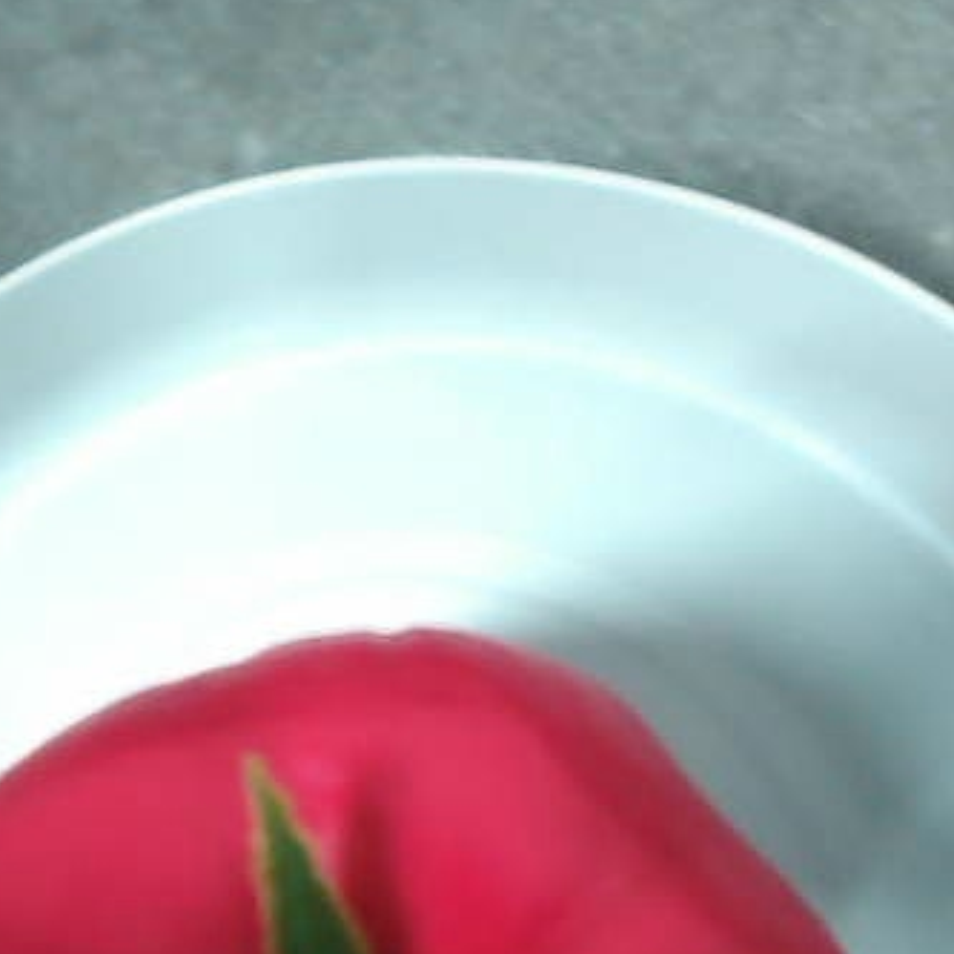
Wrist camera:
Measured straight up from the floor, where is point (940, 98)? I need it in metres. 0.000
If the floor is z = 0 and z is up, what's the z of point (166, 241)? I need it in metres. 0.018
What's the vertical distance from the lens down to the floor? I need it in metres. 0.146
